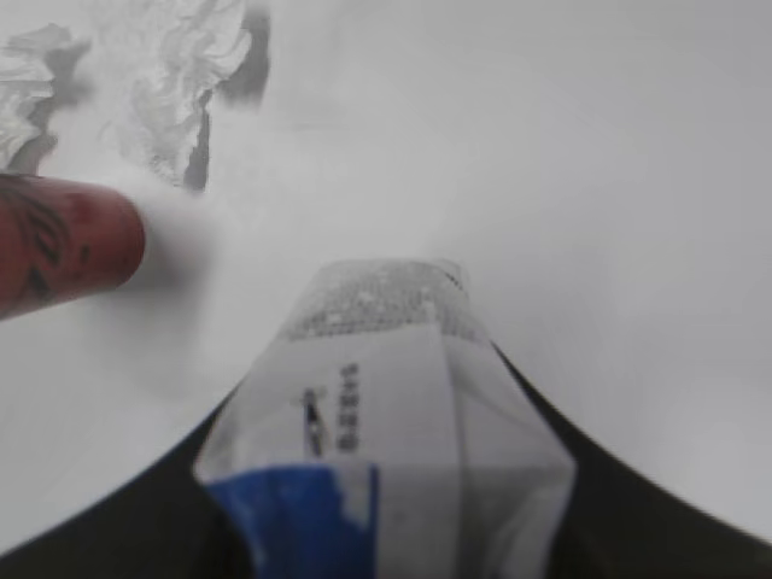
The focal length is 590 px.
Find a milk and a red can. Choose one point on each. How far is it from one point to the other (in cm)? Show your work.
Milk: at (386, 448), depth ≈ 6.0 cm
Red can: at (60, 247), depth ≈ 21.2 cm
Difference across the image ≈ 11.9 cm
Depth difference = 21.2 - 6.0 = 15.2 cm
Distance = sqrt(difference across the image^2 + depth difference^2) = sqrt(11.9^2 + 15.2^2) = 19.3 cm
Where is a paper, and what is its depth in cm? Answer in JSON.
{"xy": [170, 72], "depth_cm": 28.2}
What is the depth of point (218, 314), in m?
0.310
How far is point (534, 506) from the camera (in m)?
0.074
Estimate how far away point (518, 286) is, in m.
0.319
